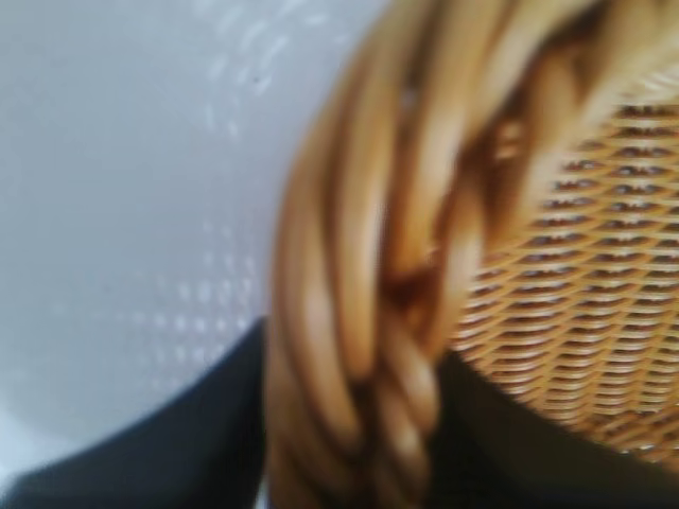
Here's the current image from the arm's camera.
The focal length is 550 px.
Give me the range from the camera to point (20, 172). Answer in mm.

111 mm

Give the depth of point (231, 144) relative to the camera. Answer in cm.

12.1 cm

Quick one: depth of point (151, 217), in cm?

12.3 cm

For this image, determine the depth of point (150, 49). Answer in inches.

4.3 in

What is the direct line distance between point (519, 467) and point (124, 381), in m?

0.104 m

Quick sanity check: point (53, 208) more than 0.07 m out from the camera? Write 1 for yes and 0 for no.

1

